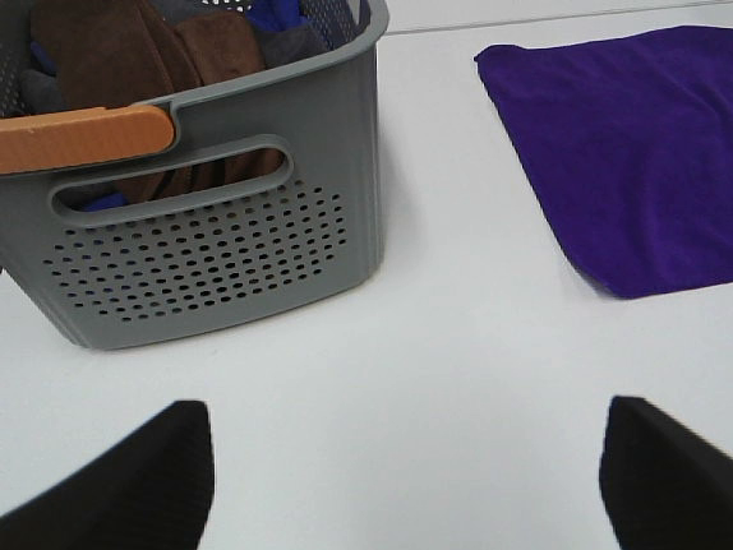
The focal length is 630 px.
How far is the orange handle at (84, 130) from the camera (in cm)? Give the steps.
True span ≈ 2.4 cm
Endpoints: (82, 110), (89, 165)
Span in the image = sqrt((89 - 82)^2 + (165 - 110)^2) = 55 px
Depth = focal length * true span / span in the image = 630 * 2.4 / 55 = 27.5 cm
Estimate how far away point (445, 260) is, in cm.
47.8
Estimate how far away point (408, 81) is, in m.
0.636
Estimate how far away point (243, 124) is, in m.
0.309
